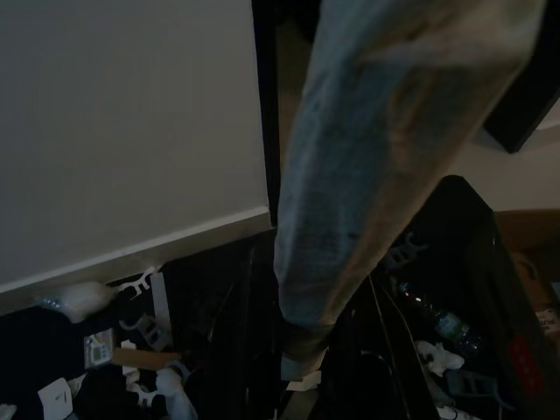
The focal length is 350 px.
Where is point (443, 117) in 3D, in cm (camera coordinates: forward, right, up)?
(4.5, 2.1, 1.2)

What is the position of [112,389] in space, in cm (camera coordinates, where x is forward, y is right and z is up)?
(55.0, -27.0, -28.8)

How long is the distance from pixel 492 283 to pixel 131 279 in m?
0.63

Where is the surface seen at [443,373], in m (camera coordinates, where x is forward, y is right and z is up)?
(0.537, 0.249, -0.254)

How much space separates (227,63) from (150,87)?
96 millimetres

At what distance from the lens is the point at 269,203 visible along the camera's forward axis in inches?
26.63

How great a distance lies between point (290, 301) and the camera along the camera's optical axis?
0.212 ft

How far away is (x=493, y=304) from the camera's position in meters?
0.55

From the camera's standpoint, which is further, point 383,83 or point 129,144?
point 129,144

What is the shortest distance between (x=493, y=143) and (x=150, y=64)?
2.675 feet

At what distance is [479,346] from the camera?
54.0cm

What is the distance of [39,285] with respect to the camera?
0.60m

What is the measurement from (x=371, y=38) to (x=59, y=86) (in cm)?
43.5

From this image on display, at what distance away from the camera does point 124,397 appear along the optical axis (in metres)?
0.54

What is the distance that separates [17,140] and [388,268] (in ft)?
1.94

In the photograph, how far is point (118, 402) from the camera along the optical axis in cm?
54.1

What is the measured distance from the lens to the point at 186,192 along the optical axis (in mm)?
578

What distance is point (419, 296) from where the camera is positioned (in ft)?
1.99

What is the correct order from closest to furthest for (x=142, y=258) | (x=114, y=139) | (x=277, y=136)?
(x=114, y=139) → (x=277, y=136) → (x=142, y=258)

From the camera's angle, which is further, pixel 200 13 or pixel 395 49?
pixel 200 13

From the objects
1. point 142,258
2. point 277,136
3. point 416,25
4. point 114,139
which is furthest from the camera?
point 142,258

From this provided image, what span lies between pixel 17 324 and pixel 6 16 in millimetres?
528

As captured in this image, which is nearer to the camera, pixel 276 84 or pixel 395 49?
pixel 395 49
